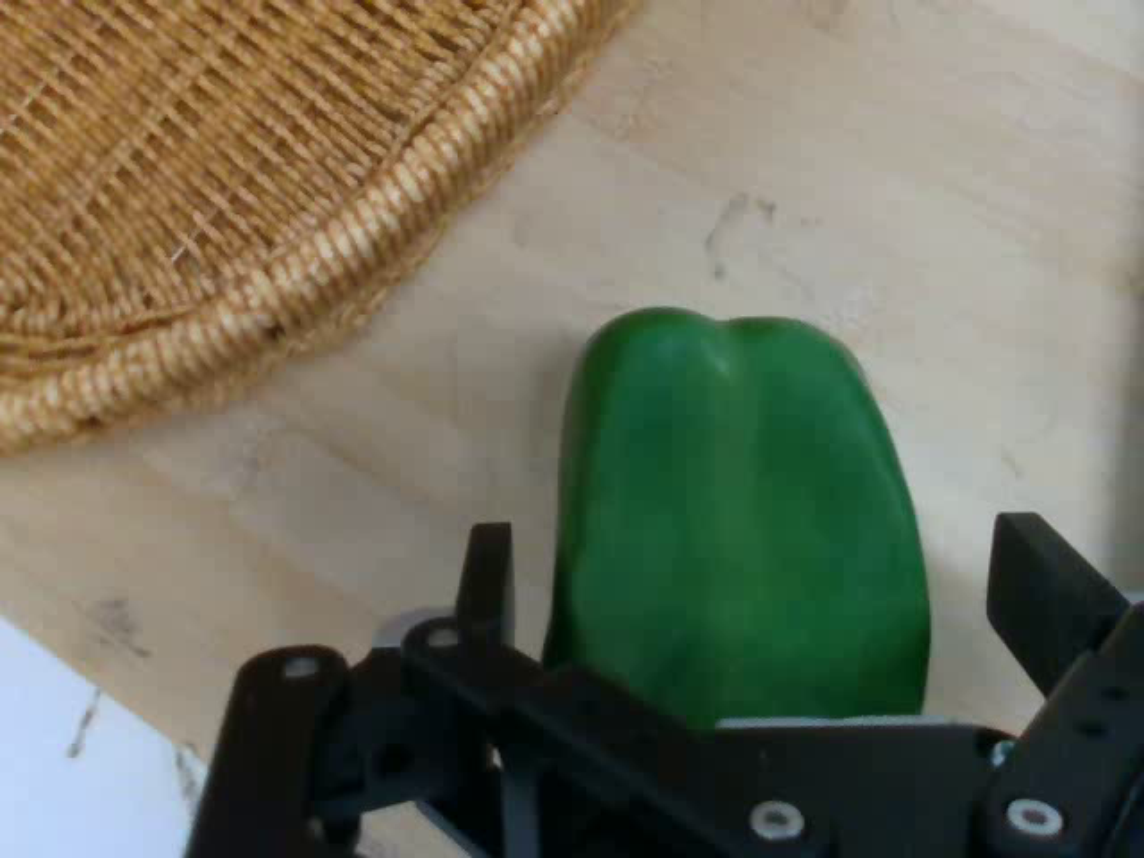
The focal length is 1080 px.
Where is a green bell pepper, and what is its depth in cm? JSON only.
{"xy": [744, 519], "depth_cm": 17.2}
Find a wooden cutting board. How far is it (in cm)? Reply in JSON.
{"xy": [894, 177], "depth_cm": 24.3}
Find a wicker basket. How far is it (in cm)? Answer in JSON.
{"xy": [215, 177], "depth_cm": 25.2}
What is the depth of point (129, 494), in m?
0.239
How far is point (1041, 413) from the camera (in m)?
0.229
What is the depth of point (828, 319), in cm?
23.6
